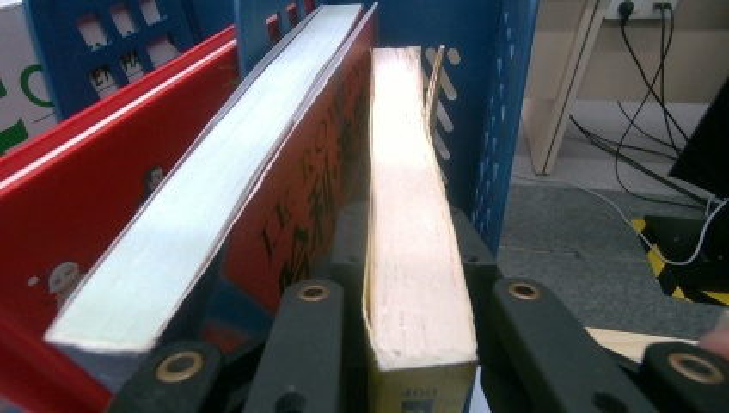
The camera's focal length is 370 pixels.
### is the red book @ (284, 224) behind the spot at pixel (214, 18) depth-wise
A: Yes
B: No
B

### If you measured straight from the spot at pixel (683, 112) to the red book @ (284, 224) with a ruler, what would you get?
A: 817 millimeters
B: 1205 millimeters
C: 1775 millimeters
C

### Depth comparison between the spot at pixel (681, 198) and the spot at pixel (136, 43): which is farther?
A: the spot at pixel (681, 198)
B: the spot at pixel (136, 43)
A

